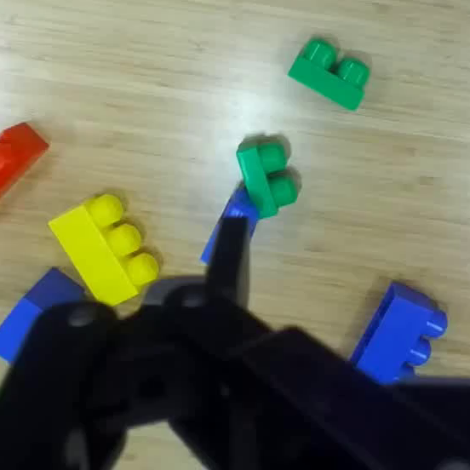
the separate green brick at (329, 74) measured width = 61 mm
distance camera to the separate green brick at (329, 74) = 496 mm
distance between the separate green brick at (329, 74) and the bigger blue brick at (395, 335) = 239 mm
